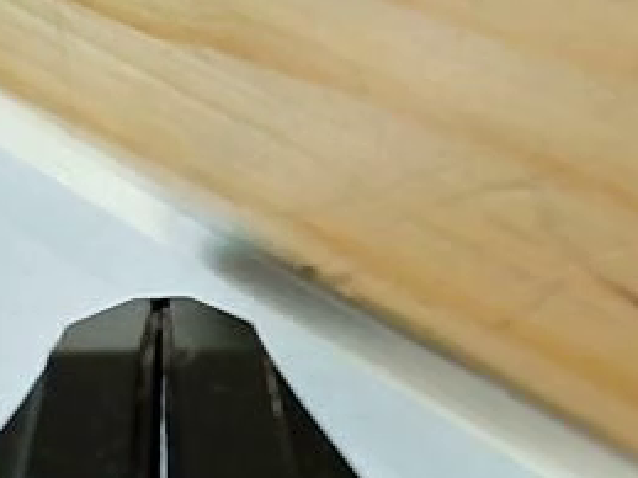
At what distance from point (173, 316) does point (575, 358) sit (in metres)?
0.040

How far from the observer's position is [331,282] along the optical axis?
84 millimetres

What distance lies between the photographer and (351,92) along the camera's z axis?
3.57 inches

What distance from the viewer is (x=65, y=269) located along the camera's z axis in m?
0.128

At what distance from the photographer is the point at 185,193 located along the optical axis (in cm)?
8.9

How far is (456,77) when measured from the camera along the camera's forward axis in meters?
0.090

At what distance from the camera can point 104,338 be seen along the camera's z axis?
0.073 meters

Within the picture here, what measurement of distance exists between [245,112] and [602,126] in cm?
3.8

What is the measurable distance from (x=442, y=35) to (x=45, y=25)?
0.166 feet

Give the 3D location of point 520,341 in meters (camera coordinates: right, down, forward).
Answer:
(0.020, 0.011, 0.082)

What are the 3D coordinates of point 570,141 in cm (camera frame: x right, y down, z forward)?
(2.5, -1.0, 8.7)

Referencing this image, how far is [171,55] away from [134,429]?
0.165ft

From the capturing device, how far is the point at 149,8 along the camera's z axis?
9.6 centimetres

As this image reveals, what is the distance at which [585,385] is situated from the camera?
8.1 cm

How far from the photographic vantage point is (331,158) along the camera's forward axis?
0.088 m

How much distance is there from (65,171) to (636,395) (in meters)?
0.072

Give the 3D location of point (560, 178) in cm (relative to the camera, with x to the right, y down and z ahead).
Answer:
(2.4, -0.6, 8.5)
